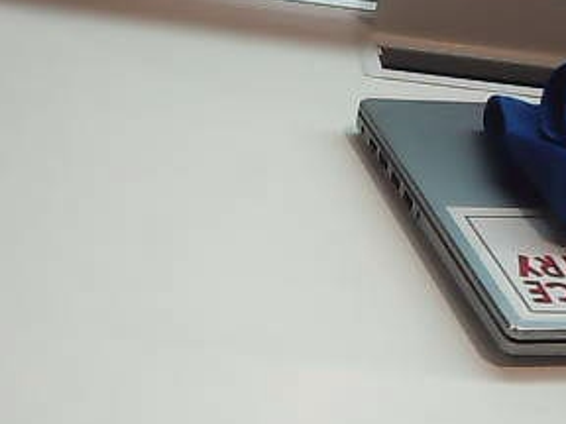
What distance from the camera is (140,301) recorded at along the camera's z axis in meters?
0.374

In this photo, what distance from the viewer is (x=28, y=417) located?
1.003 feet

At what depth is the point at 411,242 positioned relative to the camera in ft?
1.475

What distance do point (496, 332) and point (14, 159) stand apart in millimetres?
261

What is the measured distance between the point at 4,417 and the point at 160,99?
0.972ft

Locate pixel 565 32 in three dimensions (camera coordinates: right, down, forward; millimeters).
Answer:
(233, -148, 758)

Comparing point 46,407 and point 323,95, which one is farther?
point 323,95

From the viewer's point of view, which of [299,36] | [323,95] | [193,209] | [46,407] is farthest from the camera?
[299,36]

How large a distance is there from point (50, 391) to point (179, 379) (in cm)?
4.8

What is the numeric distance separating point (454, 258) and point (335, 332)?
7.5 cm

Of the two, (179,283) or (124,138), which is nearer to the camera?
(179,283)

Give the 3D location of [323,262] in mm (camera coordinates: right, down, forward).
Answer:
(19, 24, 421)

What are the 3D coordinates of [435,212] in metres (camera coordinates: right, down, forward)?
(0.074, 0.001, 0.436)

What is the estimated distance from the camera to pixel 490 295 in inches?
14.92

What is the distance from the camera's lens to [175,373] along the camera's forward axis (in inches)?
13.22

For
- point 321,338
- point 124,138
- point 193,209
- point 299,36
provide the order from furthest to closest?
point 299,36
point 124,138
point 193,209
point 321,338

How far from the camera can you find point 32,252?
39.4cm

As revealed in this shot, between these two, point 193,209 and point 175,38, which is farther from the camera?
point 175,38

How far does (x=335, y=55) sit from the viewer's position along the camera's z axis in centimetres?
68.3

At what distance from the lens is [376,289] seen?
16.03 inches

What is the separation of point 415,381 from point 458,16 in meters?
0.475

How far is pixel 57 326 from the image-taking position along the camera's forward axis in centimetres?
35.1

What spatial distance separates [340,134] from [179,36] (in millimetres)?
186
